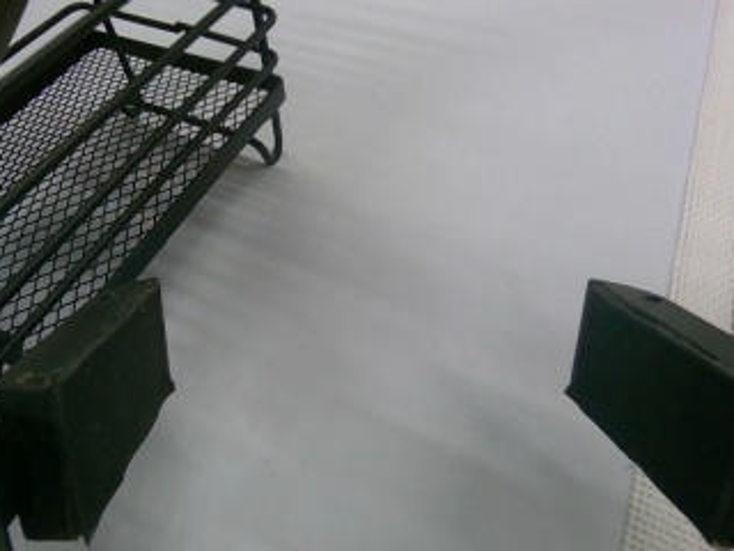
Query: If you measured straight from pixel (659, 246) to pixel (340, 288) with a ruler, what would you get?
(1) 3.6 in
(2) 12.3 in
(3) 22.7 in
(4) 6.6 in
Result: 1
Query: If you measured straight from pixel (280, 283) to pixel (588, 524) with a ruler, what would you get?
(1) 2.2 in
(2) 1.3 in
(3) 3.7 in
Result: 3
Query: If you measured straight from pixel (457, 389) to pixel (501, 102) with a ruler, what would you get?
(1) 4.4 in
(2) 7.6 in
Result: 1
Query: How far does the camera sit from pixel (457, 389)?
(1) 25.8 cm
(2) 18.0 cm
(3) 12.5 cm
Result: 3
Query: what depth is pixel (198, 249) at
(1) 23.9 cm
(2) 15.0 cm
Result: 2
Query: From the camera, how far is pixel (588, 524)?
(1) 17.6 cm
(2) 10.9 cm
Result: 2
